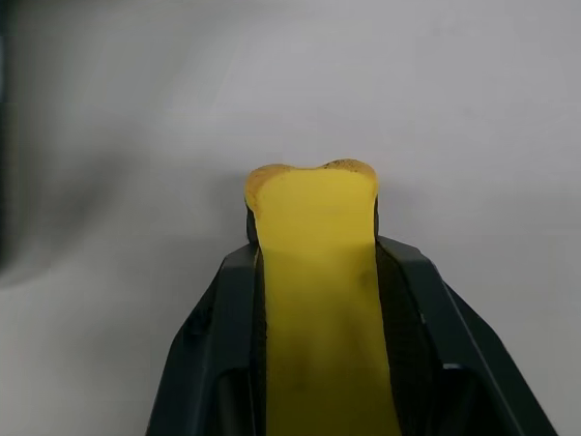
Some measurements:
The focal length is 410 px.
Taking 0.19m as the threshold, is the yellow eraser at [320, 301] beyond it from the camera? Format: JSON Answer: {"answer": false}
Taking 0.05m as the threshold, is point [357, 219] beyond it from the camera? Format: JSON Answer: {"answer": true}
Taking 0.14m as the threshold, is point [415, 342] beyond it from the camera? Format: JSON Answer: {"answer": false}
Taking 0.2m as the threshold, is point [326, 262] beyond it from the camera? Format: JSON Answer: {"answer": false}
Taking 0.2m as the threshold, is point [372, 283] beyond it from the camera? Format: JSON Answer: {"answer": false}
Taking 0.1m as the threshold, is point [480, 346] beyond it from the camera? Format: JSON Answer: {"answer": false}
